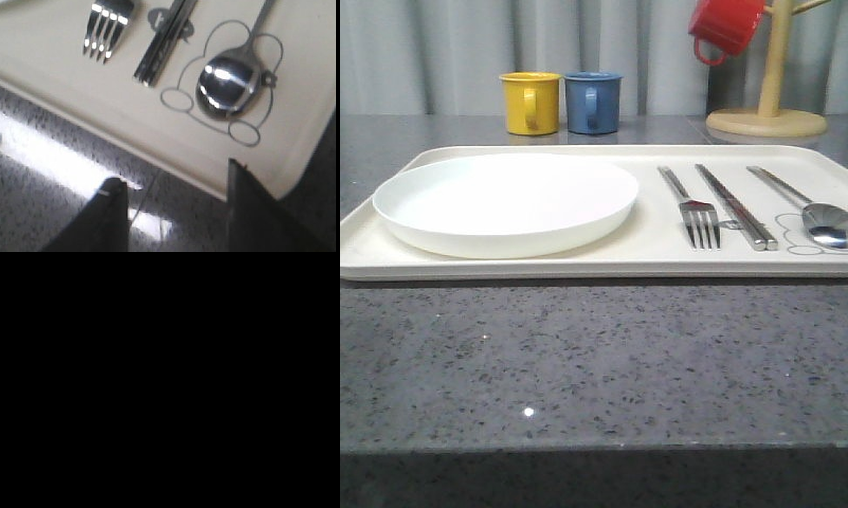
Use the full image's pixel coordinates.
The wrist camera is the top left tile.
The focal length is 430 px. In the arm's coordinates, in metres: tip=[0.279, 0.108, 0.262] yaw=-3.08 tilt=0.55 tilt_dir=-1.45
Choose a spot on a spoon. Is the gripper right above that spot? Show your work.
Spoon: pixel (231, 83)
Where the gripper would land: (190, 186)
Offset right in the picture ~ 0.027 m
Offset up in the picture ~ 0.061 m
Picture right, in the arm's axes = (cos(yaw), sin(yaw)) = (cos(-3.08), sin(-3.08)) = (-0.998, -0.062)
Picture up, in the arm's axes = (-sin(yaw), cos(yaw)) = (0.062, -0.998)
Move = offset right * picture right + offset up * picture up = 0.027 * (-0.998, -0.062) + 0.061 * (0.062, -0.998) = (-0.023, -0.063) m
New position = tip + move = (0.279, 0.108) + (-0.023, -0.063) = (0.256, 0.045) m
Length of the move = sqrt((-0.023)**2 + (-0.063)**2) = 0.067 m
Lined up (within 0.02 m)? 0.067 >= 0.02, so no
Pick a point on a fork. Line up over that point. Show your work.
Fork: pixel (114, 12)
Where the gripper would land: (190, 186)
Offset right in the picture ~ -0.043 m
Offset up in the picture ~ 0.108 m
Picture right, in the arm's axes = (cos(yaw), sin(yaw)) = (cos(-3.08), sin(-3.08)) = (-0.998, -0.062)
Picture up, in the arm's axes = (-sin(yaw), cos(yaw)) = (0.062, -0.998)
Move = offset right * picture right + offset up * picture up = -0.043 * (-0.998, -0.062) + 0.108 * (0.062, -0.998) = (0.050, -0.105) m
New position = tip + move = (0.279, 0.108) + (0.050, -0.105) = (0.329, 0.003) m
Length of the move = sqrt(0.050**2 + (-0.105)**2) = 0.116 m
Lined up to begin with (within 0.02 m)? 0.116 >= 0.02, so no
